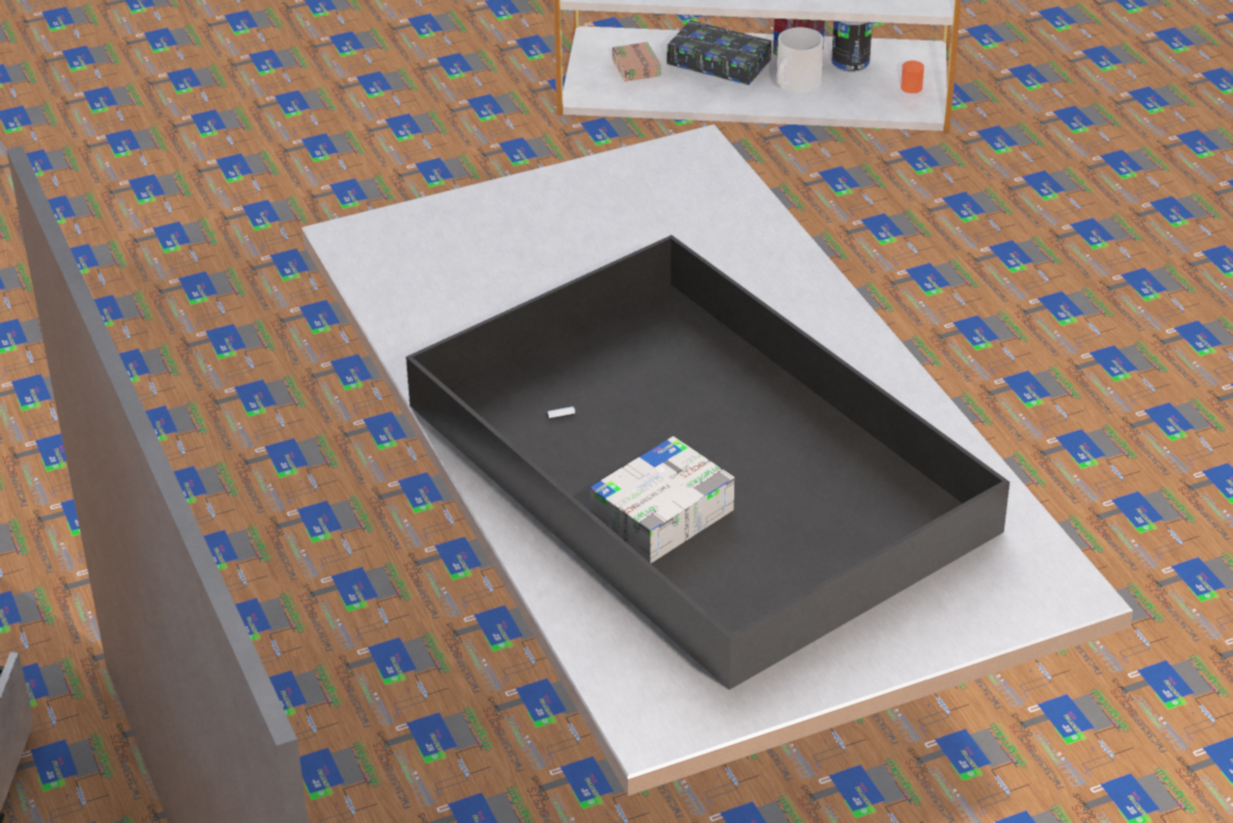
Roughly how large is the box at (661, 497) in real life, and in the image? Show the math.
Real span ≈ 13.9 cm
Endpoints: (613, 529), (714, 464)
Span in the image = √((714 - 613)² + (529 - 464)²) = 120 px
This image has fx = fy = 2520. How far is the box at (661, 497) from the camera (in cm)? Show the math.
Distance = focal length · real span / span in the image = 2520 · 13.9 / 120 = 291.9 cm
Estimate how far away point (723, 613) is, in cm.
273.0
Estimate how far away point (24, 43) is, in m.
4.965
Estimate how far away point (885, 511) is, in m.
2.856
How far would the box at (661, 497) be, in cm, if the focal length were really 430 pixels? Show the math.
Distance = focal length · real span / span in the image = 430 · 13.9 / 120 = 49.8 cm
